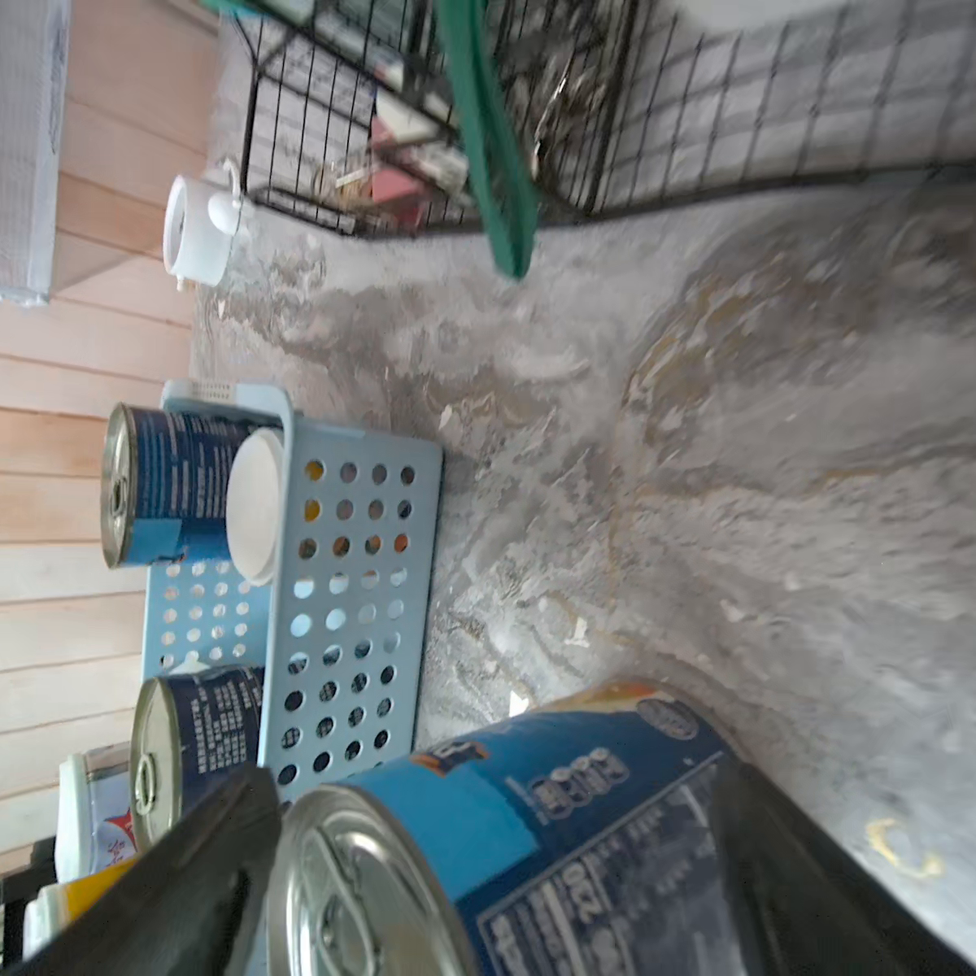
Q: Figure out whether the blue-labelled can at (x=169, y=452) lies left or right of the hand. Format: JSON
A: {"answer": "left"}
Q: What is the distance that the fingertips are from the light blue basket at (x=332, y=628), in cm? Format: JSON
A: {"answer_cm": 15.8}
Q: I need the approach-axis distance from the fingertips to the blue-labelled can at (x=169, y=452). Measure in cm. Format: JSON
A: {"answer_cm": 18.9}
